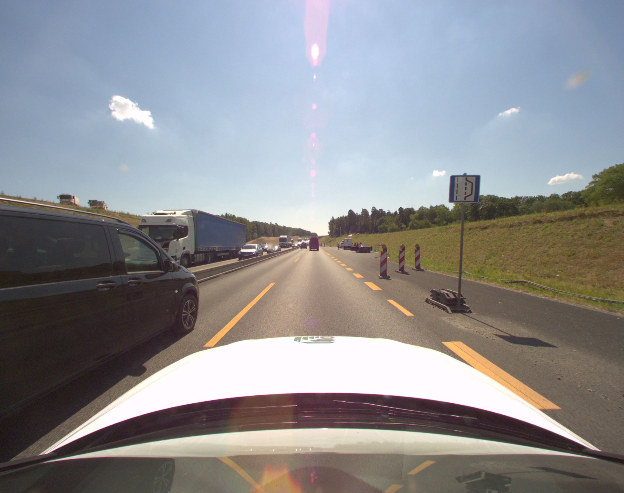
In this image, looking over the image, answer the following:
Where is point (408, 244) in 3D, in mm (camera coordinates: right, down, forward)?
(12383, -299, 31869)

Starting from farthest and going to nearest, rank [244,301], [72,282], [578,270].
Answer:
[578,270] > [244,301] > [72,282]

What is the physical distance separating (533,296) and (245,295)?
26.9ft

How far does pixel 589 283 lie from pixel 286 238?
2838 inches

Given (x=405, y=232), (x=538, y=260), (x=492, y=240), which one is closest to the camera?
(x=538, y=260)

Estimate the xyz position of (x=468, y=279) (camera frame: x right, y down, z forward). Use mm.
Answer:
(6566, 1382, 10484)

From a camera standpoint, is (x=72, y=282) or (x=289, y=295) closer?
(x=72, y=282)

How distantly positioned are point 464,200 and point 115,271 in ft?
20.7

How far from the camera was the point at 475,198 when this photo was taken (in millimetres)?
5400

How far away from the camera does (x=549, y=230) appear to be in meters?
13.5

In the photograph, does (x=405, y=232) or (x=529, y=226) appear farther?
(x=405, y=232)

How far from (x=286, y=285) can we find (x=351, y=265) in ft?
30.4

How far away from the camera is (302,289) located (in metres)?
8.39

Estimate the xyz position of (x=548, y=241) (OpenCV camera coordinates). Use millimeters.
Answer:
(12058, -261, 12703)

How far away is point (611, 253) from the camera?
9.42 m

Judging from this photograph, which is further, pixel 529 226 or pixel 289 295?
pixel 529 226

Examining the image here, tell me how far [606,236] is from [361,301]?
11.8 metres

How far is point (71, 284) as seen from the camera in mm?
2303

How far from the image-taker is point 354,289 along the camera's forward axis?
8292mm

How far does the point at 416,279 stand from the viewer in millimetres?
10536

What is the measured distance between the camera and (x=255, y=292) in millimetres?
8003

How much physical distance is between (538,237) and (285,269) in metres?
14.1

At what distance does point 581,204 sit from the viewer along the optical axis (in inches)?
500
